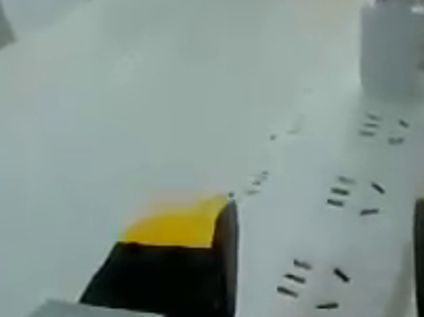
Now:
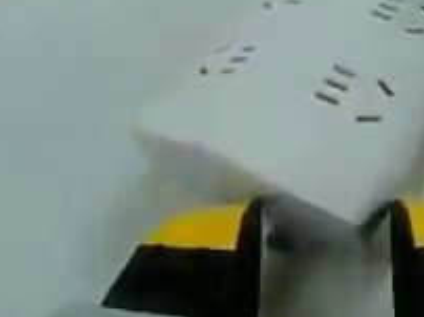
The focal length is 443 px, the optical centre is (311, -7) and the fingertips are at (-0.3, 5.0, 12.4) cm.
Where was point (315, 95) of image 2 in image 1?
[278, 290]
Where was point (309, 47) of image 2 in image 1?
[269, 241]
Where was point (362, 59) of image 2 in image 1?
[318, 250]
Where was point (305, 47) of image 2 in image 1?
[265, 241]
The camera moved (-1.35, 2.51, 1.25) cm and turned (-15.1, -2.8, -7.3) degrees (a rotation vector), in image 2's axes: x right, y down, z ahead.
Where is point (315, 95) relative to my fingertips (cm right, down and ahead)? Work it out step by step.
Match in image 1: (278, 290)
Lens distortion: too large to triangulate
Estimated depth ≈ 13.2 cm
Right of the camera = (x - centre x) · depth / focal length = (315 - 311) · 13.2 / 443 = 0.1 cm
Down from the camera = (y - centre y) · depth / focal length = (95 - (-7)) · 13.2 / 443 = 3.0 cm
From the fingertips = (right, down, depth) - fingertips = (0.1, 3.0, 13.2) - (-0.3, 5.0, 12.4) = (0.4, -2.0, 0.8) cm
Would closing now pinch that exact spot? no
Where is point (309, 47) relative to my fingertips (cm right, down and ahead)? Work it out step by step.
Match in image 1: (269, 241)
Lens distortion: too large to triangulate
Estimated depth ≈ 15.0 cm
Right of the camera = (x - centre x) · depth / focal length = (309 - 311) · 15.0 / 443 = -0.1 cm
Down from the camera = (y - centre y) · depth / focal length = (47 - (-7)) · 15.0 / 443 = 1.8 cm
From the fingertips = (right, down, depth) - fingertips = (-0.1, 1.8, 15.0) - (-0.3, 5.0, 12.4) = (0.2, -3.2, 2.6) cm
Would closing now pinch that exact spot? no
